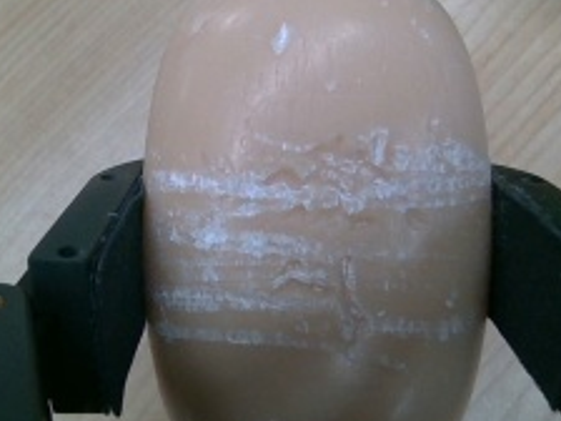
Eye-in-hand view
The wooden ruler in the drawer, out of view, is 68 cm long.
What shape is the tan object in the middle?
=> A rounded oval.
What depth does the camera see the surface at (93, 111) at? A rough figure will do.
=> 6 inches.
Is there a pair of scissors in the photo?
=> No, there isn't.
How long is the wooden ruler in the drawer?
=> 68 cm.
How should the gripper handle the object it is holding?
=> Squeeze it gently and evenly from both sides, since its smooth, curved surface could slip.
